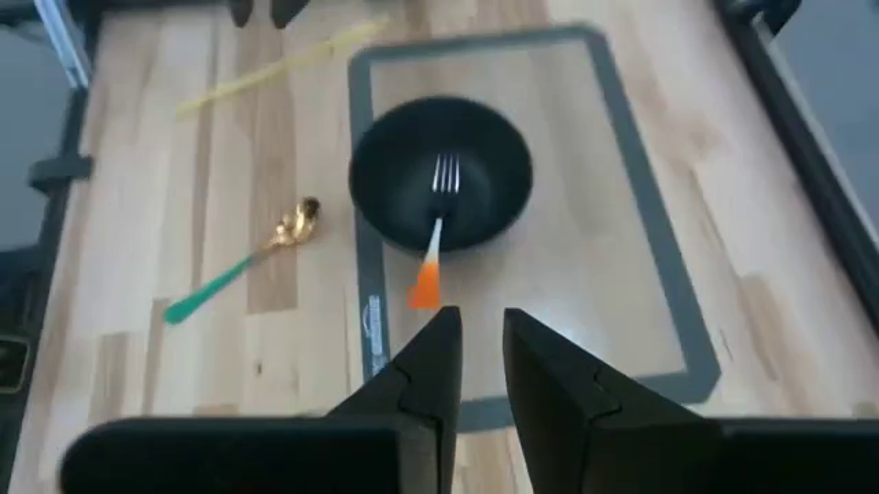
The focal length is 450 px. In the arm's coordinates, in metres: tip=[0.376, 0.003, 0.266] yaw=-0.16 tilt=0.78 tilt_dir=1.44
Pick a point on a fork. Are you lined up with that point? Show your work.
Fork: pixel (437, 227)
Spot straight below the gripper: (465, 411)
Gap right in the picture ≈ -0.022 m
Gap up in the picture ≈ 0.150 m
Picture right, in the arm's axes = (cos(yaw), sin(yaw)) = (cos(-0.16), sin(-0.16)) = (0.987, -0.159)
Picture up, in the arm's axes = (-sin(yaw), cos(yaw)) = (0.159, 0.987)
Move = gap right · picture right + gap up · picture up = -0.022 · (0.987, -0.159) + 0.150 · (0.159, 0.987) = (0.002, 0.152) m
New position = tip + move = (0.376, 0.003) + (0.002, 0.152) = (0.378, 0.155) m
Length of the move = √(0.002² + 0.152²) = 0.152 m
Lined up (within 0.02 m)? 0.152 ≥ 0.02, so no
